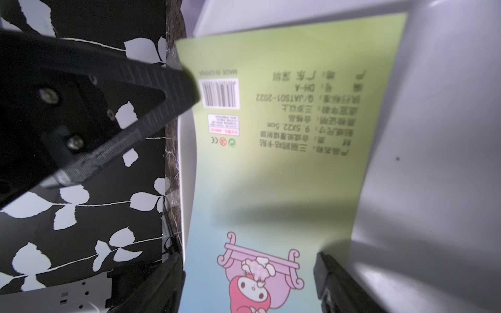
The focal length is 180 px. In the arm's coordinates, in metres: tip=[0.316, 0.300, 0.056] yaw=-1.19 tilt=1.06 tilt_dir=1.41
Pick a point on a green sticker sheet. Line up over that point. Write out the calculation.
Green sticker sheet: at (285, 176)
Where the gripper would land: (265, 255)
Offset right in the picture ≈ 0.013 m
Offset up in the picture ≈ 0.043 m
Picture right, in the arm's axes = (cos(yaw), sin(yaw)) = (cos(-1.19), sin(-1.19)) = (0.372, -0.928)
Picture up, in the arm's axes = (-sin(yaw), cos(yaw)) = (0.928, 0.372)
Move = offset right × picture right + offset up × picture up = 0.013 × (0.372, -0.928) + 0.043 × (0.928, 0.372) = (0.045, 0.004) m
Target = tip + move = (0.316, 0.300) + (0.045, 0.004) = (0.361, 0.304) m
Distance to move = √(0.045² + 0.004²) = 0.045 m
Lined up before the move (within 0.02 m)? 0.045 ≥ 0.02, so no
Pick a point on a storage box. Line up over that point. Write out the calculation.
Storage box: at (433, 136)
Where the gripper would land: (265, 255)
Offset right in the picture ≈ 0.064 m
Offset up in the picture ≈ 0.060 m
Picture right, in the arm's axes = (cos(yaw), sin(yaw)) = (cos(-1.19), sin(-1.19)) = (0.372, -0.928)
Picture up, in the arm's axes = (-sin(yaw), cos(yaw)) = (0.928, 0.372)
Move = offset right × picture right + offset up × picture up = 0.064 × (0.372, -0.928) + 0.060 × (0.928, 0.372) = (0.079, -0.037) m
Target = tip + move = (0.316, 0.300) + (0.079, -0.037) = (0.395, 0.263) m
Distance to move = √(0.079² + (-0.037)²) = 0.087 m
Lined up before the move (within 0.02 m)? 0.087 ≥ 0.02, so no
